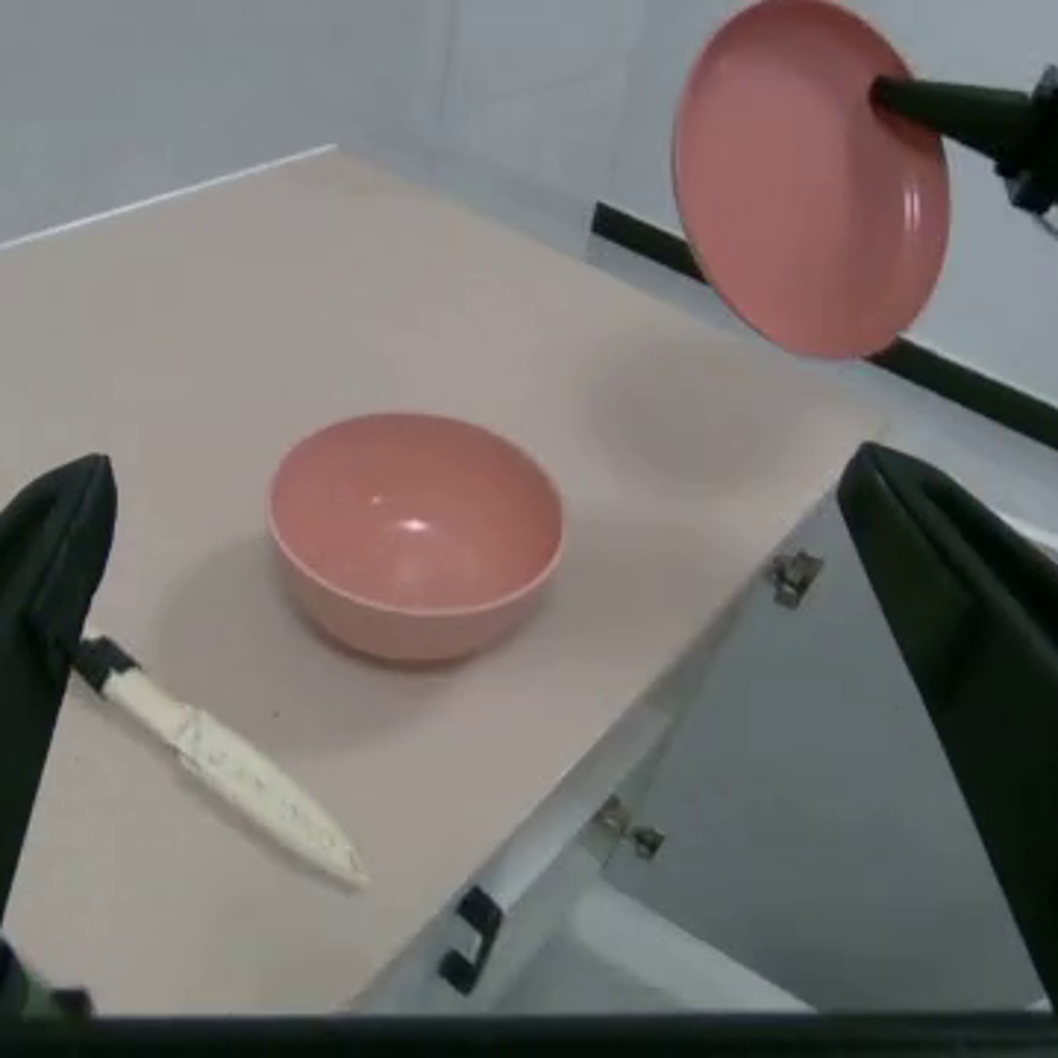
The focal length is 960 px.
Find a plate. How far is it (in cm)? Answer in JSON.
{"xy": [809, 177], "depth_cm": 50.0}
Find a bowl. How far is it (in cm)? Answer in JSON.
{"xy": [415, 536], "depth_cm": 53.2}
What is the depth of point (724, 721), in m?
0.900
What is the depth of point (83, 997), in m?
0.346
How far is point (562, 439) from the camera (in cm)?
64.8
